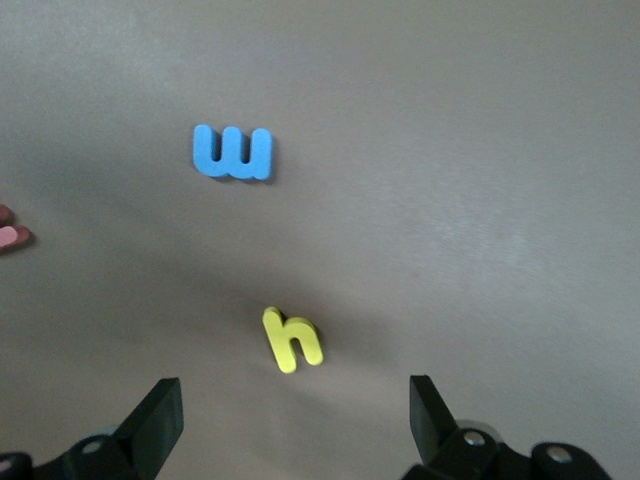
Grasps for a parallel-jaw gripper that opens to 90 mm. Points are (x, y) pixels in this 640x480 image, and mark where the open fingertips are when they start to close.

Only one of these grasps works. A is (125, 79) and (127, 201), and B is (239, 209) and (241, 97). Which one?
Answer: B

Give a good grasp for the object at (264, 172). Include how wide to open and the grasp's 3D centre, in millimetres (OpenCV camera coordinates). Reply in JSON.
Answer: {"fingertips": [[234, 199], [236, 107]], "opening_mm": 45, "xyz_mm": [-43, -43, 191]}

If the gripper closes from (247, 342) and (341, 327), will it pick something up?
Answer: Yes

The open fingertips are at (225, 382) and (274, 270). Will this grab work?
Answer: No

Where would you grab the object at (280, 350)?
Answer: [[251, 347], [335, 321]]

